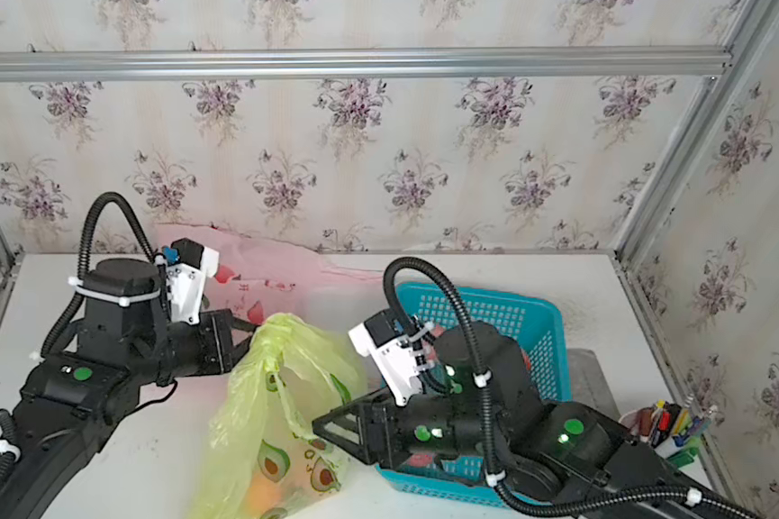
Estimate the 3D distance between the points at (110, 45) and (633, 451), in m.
0.857
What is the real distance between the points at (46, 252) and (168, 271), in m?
0.637
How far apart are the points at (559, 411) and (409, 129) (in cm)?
65.6
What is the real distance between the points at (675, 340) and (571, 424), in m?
0.752
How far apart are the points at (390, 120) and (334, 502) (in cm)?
60.7
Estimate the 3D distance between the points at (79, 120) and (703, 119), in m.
0.979
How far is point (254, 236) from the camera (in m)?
1.224
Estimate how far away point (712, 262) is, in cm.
105.1
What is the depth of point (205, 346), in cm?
67.7
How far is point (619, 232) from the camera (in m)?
1.244
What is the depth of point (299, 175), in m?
1.139
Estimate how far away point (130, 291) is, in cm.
58.6
